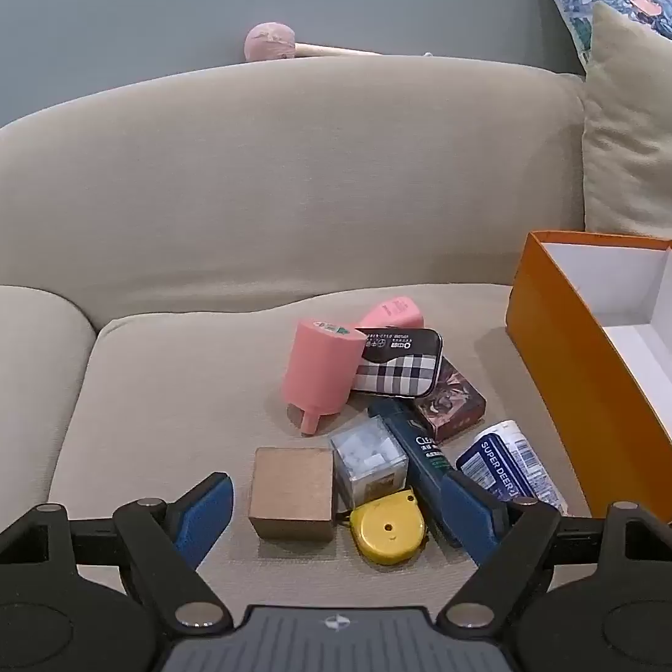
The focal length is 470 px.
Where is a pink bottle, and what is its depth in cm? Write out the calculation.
Location: (325, 357)
Edges: (286, 370), (350, 386)
Size in the image = √((350 - 286)² + (386 - 370)²) = 66 px
Actual size ≈ 5.2 cm
Depth = focal length × actual size / size in the image = 470 × 5.2 / 66 = 37.0 cm
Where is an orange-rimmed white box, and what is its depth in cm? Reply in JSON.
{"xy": [641, 357], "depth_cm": 43.1}
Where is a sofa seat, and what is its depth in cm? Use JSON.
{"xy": [181, 399], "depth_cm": 41.3}
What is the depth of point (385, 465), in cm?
30.2
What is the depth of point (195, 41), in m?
0.521
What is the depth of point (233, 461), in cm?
36.0
